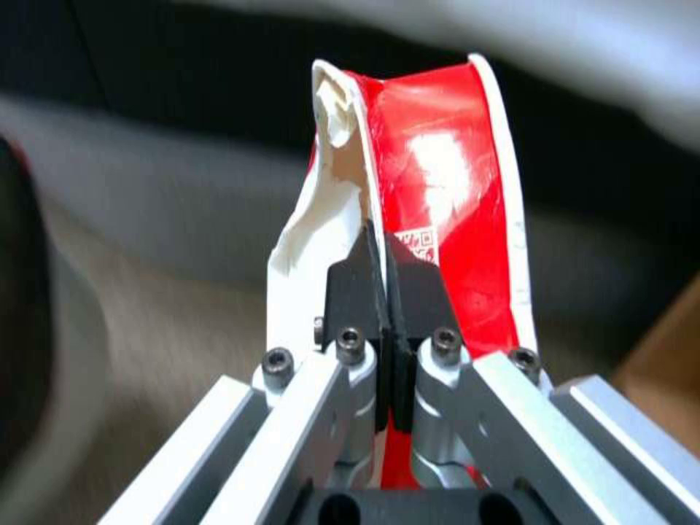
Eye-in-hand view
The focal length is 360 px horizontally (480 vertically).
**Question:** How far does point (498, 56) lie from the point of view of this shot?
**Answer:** 27.6 centimetres

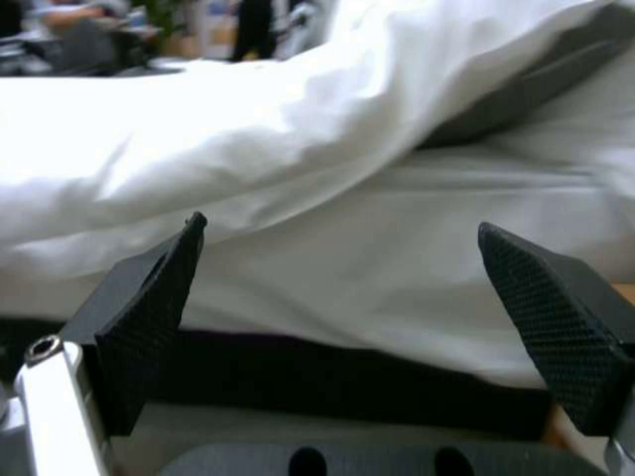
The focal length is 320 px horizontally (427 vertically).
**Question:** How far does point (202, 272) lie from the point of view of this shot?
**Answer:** 40.3 centimetres

